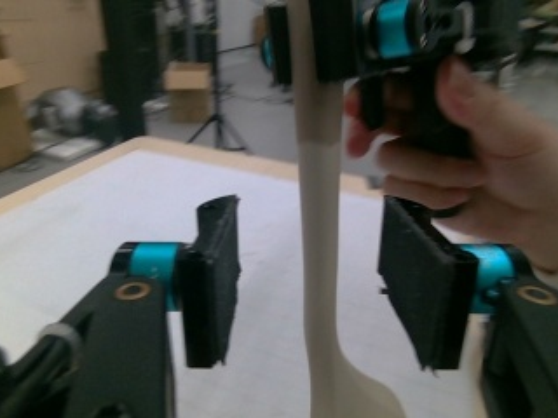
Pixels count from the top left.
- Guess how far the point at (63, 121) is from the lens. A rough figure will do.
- 217 cm
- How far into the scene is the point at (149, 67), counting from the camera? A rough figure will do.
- 337 cm
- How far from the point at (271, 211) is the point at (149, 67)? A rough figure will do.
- 338 cm
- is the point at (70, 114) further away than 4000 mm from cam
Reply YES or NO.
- NO
